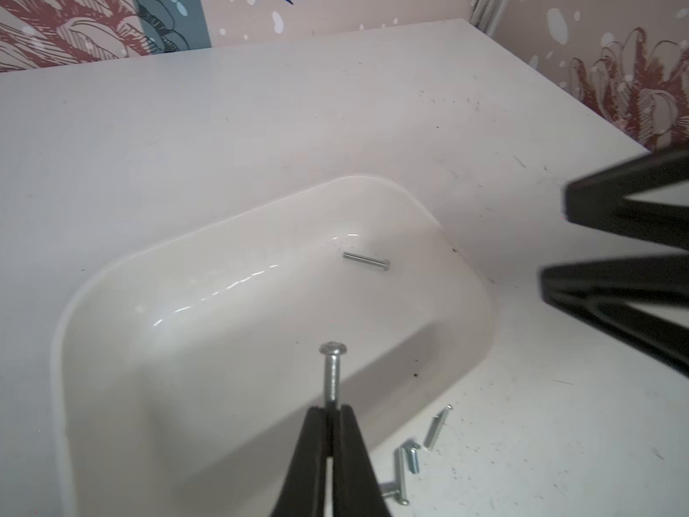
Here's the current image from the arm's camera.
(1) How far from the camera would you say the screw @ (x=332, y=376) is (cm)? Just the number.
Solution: 9
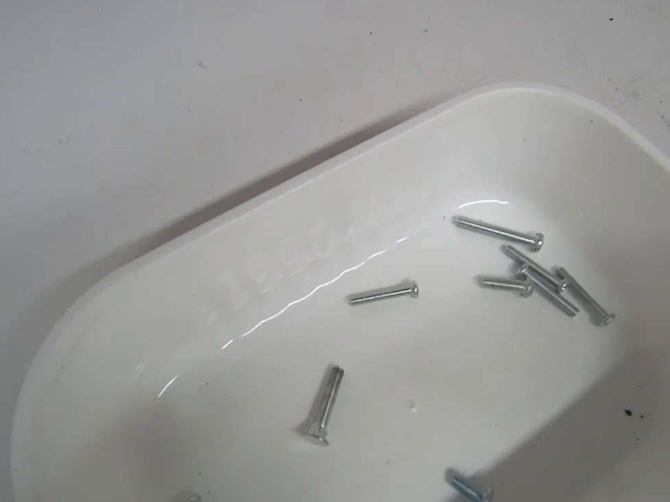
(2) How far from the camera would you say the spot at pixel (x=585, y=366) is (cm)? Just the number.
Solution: 21
